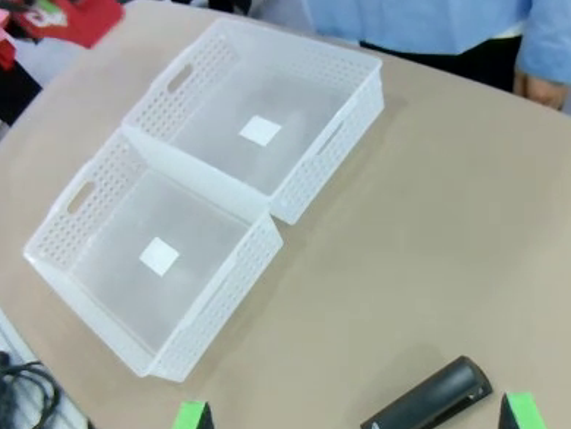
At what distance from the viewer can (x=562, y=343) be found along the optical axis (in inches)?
16.96

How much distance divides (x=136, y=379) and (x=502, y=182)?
0.463 m

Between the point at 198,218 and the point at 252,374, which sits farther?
the point at 198,218

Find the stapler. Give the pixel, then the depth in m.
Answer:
(426, 406), 0.403 m

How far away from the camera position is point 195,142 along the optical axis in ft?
2.405

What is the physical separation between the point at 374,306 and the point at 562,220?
0.702ft

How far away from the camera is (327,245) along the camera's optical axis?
1.883 ft

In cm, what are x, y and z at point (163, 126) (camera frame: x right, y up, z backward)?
(-17.6, 12.6, -74.4)

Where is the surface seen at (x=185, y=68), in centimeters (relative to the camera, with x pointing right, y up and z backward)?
(-16.0, 22.9, -80.7)

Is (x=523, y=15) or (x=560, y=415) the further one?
(x=523, y=15)

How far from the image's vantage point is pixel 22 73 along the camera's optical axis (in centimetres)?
188.1

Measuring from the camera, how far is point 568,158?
1.712 ft

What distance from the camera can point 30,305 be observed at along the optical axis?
704 millimetres

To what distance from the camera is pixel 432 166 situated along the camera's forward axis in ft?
1.895

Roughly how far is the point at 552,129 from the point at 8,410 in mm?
926

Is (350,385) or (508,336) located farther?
(350,385)

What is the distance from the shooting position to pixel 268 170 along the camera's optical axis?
657 millimetres

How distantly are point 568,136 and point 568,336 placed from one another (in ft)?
0.765
